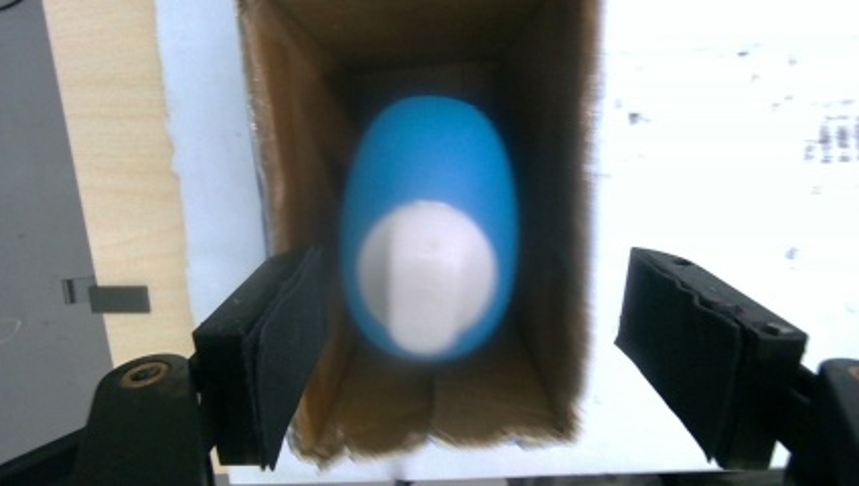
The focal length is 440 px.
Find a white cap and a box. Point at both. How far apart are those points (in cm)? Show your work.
White cap: pixel (428, 262), depth ≈ 11.0 cm
Box: pixel (341, 55), depth ≈ 21.7 cm
Offset in the image plane ≈ 10.7 cm
Depth offset = 21.7 - 11.0 = 10.7 cm
Total distance = √(offset in the image plane² + depth offset²) = √(10.7² + 10.7²) = 15.1 cm
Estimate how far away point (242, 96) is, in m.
0.286
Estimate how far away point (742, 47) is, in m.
0.274
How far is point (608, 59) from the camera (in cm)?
27.6
